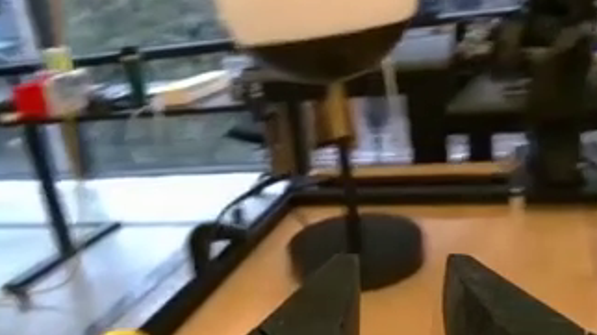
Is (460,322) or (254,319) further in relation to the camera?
(254,319)

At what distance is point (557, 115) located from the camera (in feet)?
2.312

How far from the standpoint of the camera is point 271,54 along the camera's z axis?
21.80 inches

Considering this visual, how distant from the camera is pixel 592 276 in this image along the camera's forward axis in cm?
55.5

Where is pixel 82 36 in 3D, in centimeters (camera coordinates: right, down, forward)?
(-133.5, -81.8, 387.3)

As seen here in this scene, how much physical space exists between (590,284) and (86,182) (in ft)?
13.099

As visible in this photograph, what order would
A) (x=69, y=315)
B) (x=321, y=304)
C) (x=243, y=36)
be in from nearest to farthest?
(x=321, y=304) → (x=243, y=36) → (x=69, y=315)

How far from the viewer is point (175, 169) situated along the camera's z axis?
389.1cm

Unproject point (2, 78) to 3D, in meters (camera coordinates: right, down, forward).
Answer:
(-1.938, -0.584, 4.128)

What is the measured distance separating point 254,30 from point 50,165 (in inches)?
106.10

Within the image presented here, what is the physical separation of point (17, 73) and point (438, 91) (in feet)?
12.106

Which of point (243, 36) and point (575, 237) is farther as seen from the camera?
point (575, 237)

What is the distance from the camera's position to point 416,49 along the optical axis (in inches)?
47.47

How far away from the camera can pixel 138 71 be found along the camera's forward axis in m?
2.457

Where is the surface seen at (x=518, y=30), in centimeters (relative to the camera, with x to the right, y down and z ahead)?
(22.0, -13.7, 58.7)

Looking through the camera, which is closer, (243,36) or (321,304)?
(321,304)

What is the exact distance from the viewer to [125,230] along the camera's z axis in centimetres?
328.4

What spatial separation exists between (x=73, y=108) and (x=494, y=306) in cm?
247.5

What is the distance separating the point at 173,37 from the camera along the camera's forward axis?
146.62 inches

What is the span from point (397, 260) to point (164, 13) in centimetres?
338.1

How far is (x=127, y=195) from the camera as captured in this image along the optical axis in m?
3.828

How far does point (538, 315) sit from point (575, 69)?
0.563 meters

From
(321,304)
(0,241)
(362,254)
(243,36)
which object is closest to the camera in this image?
(321,304)
